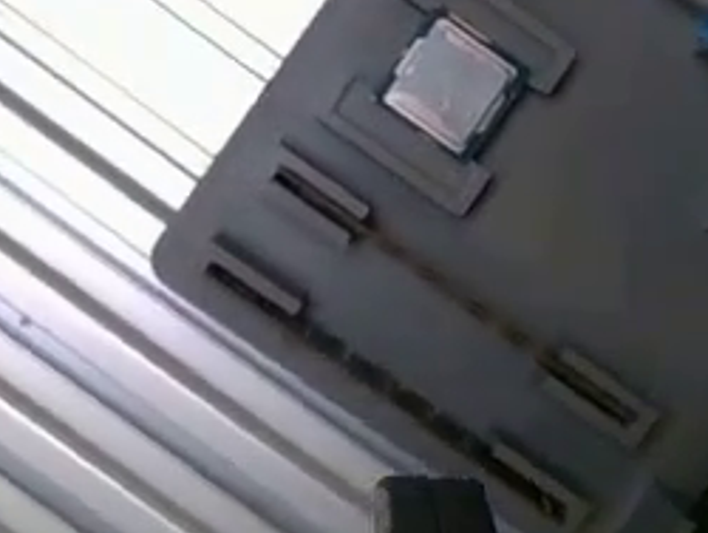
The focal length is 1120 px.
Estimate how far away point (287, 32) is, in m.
0.365
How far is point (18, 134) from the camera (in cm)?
36.7
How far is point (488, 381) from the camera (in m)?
0.363
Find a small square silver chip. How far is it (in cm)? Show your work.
Position in the image: (451, 89)
Endpoints: (405, 52), (497, 118)
Size in the image = √((497 − 405)² + (118 − 52)²) = 113 px
Physical size ≈ 3.5 cm
Depth = focal length × physical size / size in the image = 1120 × 3.5 / 113 = 34.7 cm
